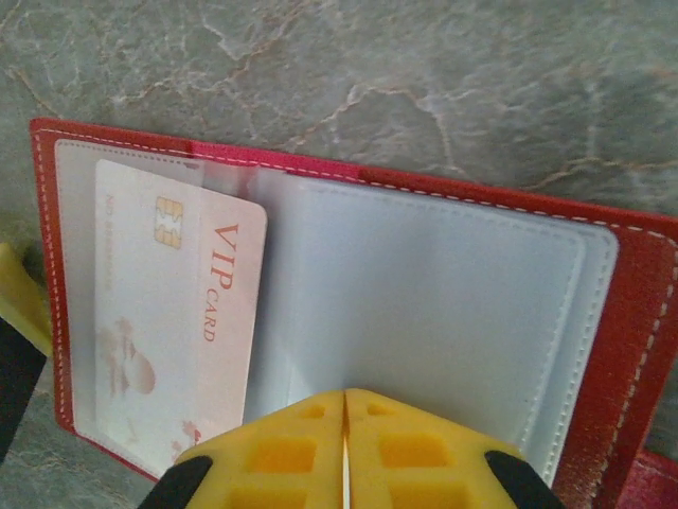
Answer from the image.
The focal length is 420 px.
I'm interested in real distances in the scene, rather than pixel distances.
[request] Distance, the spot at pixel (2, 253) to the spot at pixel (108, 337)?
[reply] ~0.047 meters
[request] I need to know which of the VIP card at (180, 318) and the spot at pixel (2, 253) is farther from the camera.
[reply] The spot at pixel (2, 253), I'd say.
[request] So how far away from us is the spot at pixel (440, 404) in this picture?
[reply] 0.085 meters or so.
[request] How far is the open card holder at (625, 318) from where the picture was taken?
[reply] The open card holder at (625, 318) sits about 0.068 meters away.
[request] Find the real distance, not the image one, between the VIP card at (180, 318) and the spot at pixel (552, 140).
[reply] ~0.097 meters
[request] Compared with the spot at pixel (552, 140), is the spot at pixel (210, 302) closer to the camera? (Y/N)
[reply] N.
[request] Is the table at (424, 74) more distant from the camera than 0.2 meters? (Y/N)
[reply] N.
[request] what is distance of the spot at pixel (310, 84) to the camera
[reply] Around 0.087 meters.
